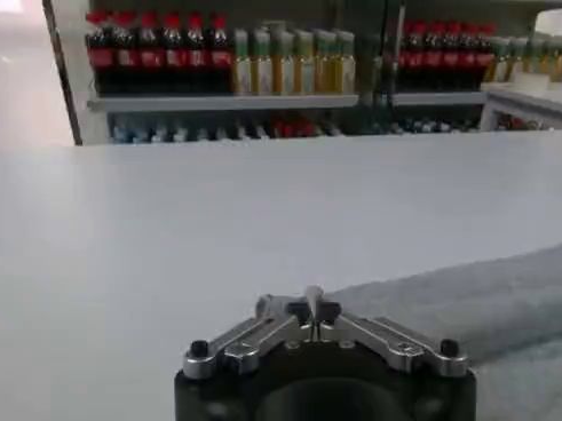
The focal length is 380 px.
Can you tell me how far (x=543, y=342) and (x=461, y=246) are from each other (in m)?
0.107

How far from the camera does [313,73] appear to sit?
1.284 metres

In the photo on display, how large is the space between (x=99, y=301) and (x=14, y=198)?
21.0 cm

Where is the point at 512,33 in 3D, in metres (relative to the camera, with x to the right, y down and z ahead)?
(1.072, -0.820, 1.721)

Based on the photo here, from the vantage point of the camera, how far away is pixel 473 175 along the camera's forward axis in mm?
463

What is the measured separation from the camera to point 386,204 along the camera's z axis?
15.06 inches

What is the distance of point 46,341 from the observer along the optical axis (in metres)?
0.212

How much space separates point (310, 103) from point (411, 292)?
44.86 inches

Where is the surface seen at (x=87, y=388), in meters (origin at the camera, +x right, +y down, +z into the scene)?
(-0.095, 0.087, 0.185)

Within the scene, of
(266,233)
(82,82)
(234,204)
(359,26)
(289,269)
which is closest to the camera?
(289,269)

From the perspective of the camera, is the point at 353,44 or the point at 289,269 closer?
the point at 289,269

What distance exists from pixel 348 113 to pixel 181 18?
67.2 cm

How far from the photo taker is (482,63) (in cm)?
139.6

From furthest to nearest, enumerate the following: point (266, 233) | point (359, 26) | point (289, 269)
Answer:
point (359, 26) → point (266, 233) → point (289, 269)

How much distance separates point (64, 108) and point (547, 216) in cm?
193.5

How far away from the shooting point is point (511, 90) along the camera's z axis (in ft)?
3.758

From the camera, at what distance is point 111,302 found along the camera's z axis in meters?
0.242

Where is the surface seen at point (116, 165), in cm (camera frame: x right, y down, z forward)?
(-20.3, -5.6, 46.9)

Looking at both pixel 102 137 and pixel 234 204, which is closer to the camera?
pixel 234 204

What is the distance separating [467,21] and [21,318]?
76.30 inches

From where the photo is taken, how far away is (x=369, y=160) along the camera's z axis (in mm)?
503

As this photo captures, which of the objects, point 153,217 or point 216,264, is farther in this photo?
point 153,217

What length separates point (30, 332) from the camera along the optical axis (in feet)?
0.716
